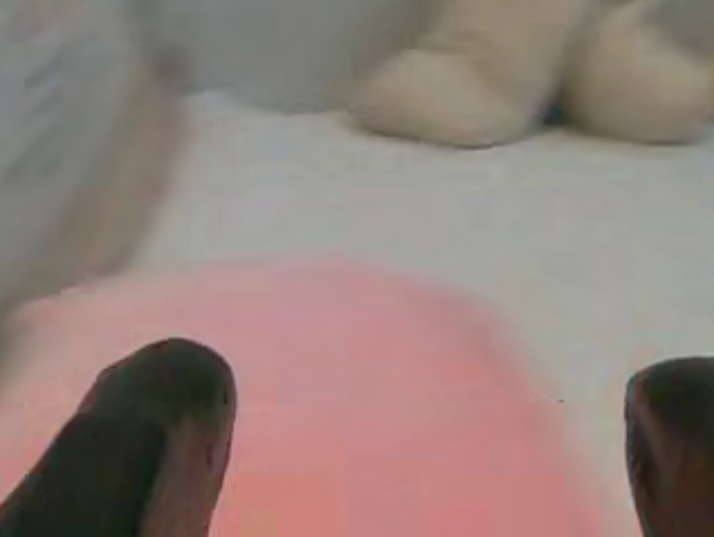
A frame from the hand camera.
For this photo, is pixel 115,55 or the pink pillow at 371,520 closer to the camera? the pink pillow at 371,520
What's the range from the camera to pixel 378,522? Report lengths in inches. around 10.7 inches
Along the camera's viewing axis, how much farther is pixel 515,450 than pixel 182,392? Report lengths in inches. around 9.4 inches
What's the z-distance of pixel 126,378 from the camera? Report lengths in inches. around 3.6 inches
Please tell me the depth of pixel 665,450 as seen from the camera. Report lengths in inches. around 3.7 inches
